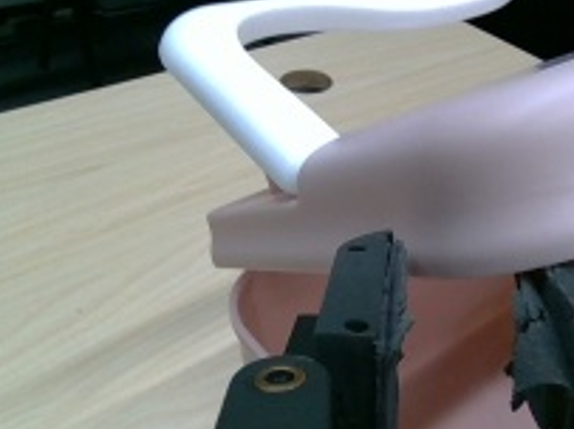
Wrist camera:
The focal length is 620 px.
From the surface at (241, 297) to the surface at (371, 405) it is 143 millimetres.
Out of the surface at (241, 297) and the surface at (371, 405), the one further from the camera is the surface at (241, 297).
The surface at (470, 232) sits 92 millimetres from the camera.
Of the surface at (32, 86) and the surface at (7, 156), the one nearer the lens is the surface at (7, 156).
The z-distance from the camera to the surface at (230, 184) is 476 millimetres.
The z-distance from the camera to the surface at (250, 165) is 496 millimetres.
